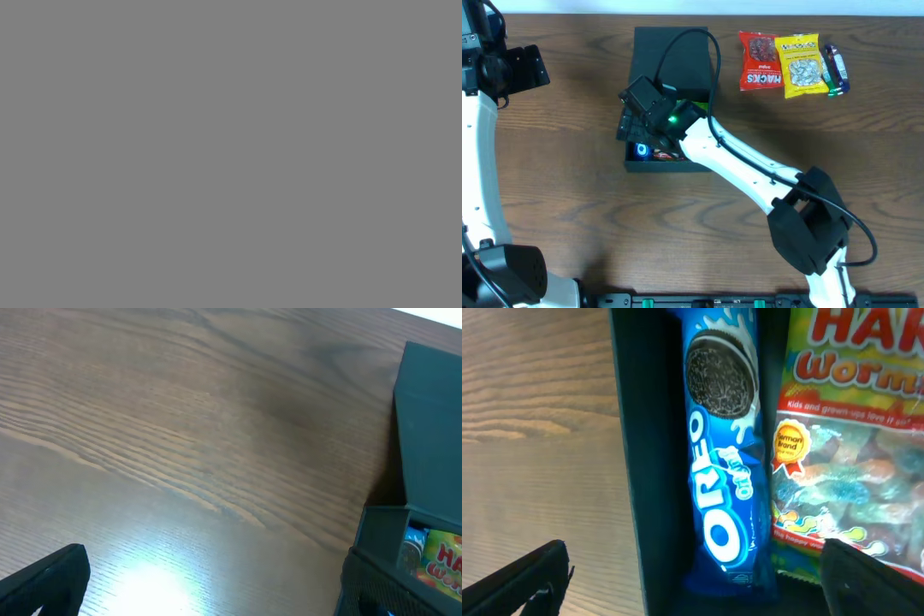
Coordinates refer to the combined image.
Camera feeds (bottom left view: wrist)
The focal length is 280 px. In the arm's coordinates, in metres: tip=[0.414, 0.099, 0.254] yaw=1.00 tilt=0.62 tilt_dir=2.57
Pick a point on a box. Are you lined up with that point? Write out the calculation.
Box: pixel (443, 436)
Going straight down, the gripper lands at: (211, 522)
Offset right in the image ≈ 0.292 m
Offset up in the image ≈ 0.109 m
Image right, in the arm's axes = (cos(yaw), sin(yaw)) = (cos(1.00), sin(1.00)) = (0.540, 0.841)
Image up, in the arm's axes = (-sin(yaw), cos(yaw)) = (-0.841, 0.540)
Move = offset right × image right + offset up × image up = 0.292 × (0.540, 0.841) + 0.109 × (-0.841, 0.540) = (0.066, 0.304) m
Goal = tip + move = (0.414, 0.099) + (0.066, 0.304) = (0.480, 0.403) m
Distance to move = √(0.066² + 0.304²) = 0.311 m
Lined up (within 0.02 m)? 0.311 ≥ 0.02, so no
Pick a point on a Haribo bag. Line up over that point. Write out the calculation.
Haribo bag: pixel (451, 560)
Going straight down, the gripper lands at: (211, 522)
Offset right in the image ≈ 0.289 m
Offset up in the image ≈ -0.041 m
Image right, in the arm's axes = (cos(yaw), sin(yaw)) = (cos(1.00), sin(1.00)) = (0.540, 0.841)
Image up, in the arm's axes = (-sin(yaw), cos(yaw)) = (-0.841, 0.540)
Move = offset right × image right + offset up × image up = 0.289 × (0.540, 0.841) + (-0.041) × (-0.841, 0.540) = (0.191, 0.221) m
Goal = tip + move = (0.414, 0.099) + (0.191, 0.221) = (0.605, 0.320) m
Distance to move = √(0.191² + 0.221²) = 0.292 m
Lined up already (within 0.02 m)? 0.292 ≥ 0.02, so no
